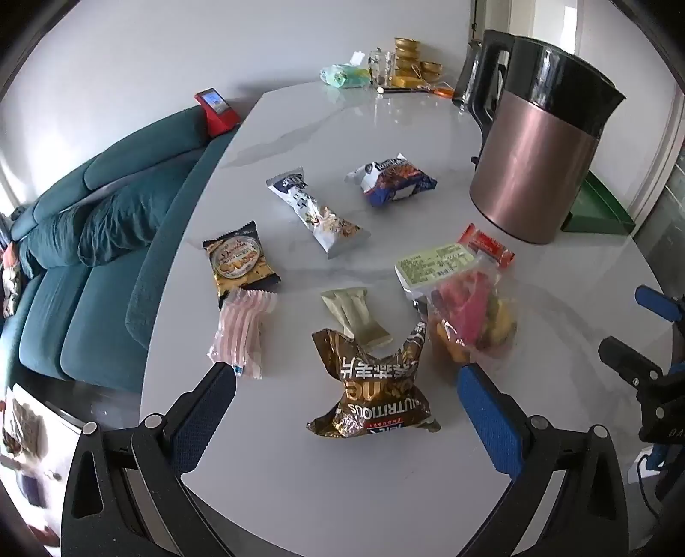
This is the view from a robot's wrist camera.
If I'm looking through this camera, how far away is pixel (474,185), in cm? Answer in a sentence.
Along the camera's viewing axis, pixel (474,185) is 30.1 cm out.

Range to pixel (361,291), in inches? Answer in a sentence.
The range from the camera to pixel (361,291) is 8.4 in.

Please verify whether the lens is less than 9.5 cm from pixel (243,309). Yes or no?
No.

